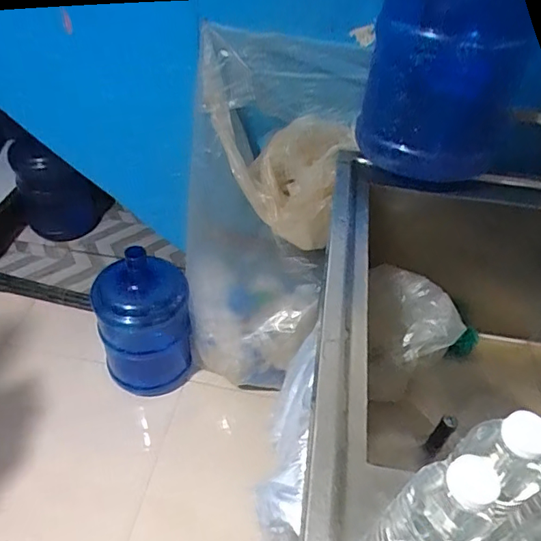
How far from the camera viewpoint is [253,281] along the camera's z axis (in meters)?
1.38

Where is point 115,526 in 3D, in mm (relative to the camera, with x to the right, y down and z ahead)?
(-519, 856, 1690)

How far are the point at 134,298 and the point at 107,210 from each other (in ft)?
2.88

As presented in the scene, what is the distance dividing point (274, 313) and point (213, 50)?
0.69 m

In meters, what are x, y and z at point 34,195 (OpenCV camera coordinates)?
(-0.954, -0.302, 2.046)

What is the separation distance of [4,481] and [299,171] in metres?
1.38

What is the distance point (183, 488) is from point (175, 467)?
0.303ft

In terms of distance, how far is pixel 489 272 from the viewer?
3.613ft

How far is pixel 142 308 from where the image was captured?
1344 millimetres

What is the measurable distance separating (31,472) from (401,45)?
162.2 cm

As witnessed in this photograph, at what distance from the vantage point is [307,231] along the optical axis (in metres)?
1.20

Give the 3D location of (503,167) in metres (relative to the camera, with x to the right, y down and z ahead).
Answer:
(0.447, -0.198, 0.969)

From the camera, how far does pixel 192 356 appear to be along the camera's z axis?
5.048 feet

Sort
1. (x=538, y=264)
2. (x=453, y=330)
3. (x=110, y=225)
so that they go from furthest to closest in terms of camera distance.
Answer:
1. (x=110, y=225)
2. (x=538, y=264)
3. (x=453, y=330)

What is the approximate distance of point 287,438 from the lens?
105.5cm

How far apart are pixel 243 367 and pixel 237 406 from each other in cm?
19.5

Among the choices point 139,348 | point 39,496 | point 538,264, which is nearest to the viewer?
point 538,264

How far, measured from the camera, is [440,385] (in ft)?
3.69

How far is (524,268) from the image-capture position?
3.495 feet

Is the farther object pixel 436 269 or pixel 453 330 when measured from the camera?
pixel 436 269

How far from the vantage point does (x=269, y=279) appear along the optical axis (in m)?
1.37

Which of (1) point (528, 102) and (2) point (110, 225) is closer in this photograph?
(1) point (528, 102)
